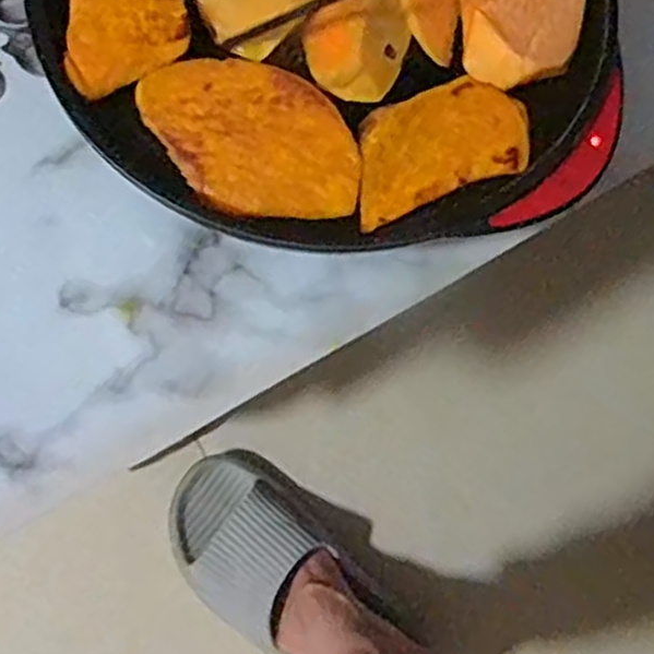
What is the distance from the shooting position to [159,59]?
36.5 centimetres

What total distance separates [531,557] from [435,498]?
110 mm

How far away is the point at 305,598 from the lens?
73.2 centimetres

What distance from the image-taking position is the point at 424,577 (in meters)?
0.815

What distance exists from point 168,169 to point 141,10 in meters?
0.081

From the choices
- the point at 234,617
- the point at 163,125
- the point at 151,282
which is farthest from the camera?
the point at 234,617

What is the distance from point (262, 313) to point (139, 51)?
0.134 meters

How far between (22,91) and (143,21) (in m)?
0.091

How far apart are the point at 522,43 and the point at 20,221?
0.259 meters

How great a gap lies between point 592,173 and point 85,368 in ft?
0.827

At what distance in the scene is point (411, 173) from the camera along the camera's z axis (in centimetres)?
36.7

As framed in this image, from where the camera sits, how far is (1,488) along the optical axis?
1.216 ft

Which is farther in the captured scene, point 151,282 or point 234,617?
point 234,617

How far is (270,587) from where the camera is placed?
77.9cm

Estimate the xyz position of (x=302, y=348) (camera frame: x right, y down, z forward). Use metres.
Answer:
(-0.011, 0.010, 0.398)

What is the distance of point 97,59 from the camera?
0.361 m

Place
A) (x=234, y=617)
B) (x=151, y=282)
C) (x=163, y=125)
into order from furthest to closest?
(x=234, y=617), (x=151, y=282), (x=163, y=125)

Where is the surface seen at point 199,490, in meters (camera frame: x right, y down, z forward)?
(-0.119, 0.152, 0.798)

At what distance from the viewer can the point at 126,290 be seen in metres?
0.396

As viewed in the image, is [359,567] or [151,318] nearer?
[151,318]

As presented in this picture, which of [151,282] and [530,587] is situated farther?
[530,587]

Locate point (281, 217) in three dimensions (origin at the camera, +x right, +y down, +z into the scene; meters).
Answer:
(-0.020, -0.048, 0.357)

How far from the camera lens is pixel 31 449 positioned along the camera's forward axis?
37.6 cm
